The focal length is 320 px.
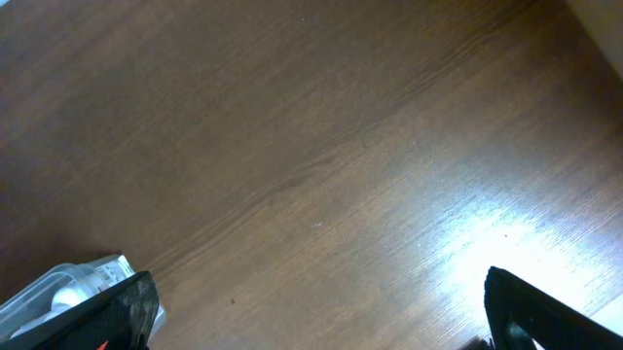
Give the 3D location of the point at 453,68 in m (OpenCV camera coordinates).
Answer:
(0.192, -0.140, 0.417)

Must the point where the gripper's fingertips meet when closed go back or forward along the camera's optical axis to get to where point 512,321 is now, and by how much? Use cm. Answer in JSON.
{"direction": "back", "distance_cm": 1.9}

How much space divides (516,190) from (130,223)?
51.4 centimetres

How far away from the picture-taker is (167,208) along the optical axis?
0.416 m

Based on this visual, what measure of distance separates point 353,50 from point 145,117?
289mm

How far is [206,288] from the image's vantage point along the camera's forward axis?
417mm

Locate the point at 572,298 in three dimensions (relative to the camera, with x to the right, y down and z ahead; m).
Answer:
(0.354, 0.168, 0.419)

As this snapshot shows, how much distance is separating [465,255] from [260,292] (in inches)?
10.91

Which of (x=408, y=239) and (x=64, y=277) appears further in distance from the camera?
(x=408, y=239)

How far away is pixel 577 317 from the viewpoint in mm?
64

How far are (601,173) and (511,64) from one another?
189mm

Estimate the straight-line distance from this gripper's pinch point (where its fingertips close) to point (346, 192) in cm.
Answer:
32.6

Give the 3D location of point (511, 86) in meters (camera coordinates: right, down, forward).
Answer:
(0.270, -0.117, 0.417)

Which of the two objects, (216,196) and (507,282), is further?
(216,196)

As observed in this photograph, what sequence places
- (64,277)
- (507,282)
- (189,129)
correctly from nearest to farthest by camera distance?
(507,282)
(64,277)
(189,129)

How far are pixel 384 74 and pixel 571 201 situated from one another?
0.304m

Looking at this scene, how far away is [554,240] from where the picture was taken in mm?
418

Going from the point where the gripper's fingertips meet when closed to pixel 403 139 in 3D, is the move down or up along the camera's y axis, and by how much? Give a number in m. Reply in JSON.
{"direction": "up", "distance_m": 0.080}

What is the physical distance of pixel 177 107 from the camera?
0.416 meters

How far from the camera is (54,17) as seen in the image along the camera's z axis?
1.362 feet

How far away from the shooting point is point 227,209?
416mm

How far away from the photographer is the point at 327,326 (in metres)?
0.418

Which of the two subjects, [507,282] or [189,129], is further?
[189,129]

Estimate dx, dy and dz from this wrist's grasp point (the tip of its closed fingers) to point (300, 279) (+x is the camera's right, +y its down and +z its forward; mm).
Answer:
(-11, 105, 322)

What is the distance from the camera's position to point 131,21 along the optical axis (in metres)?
0.416

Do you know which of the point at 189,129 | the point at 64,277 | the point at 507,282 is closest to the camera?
the point at 507,282

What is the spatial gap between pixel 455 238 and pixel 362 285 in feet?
0.451
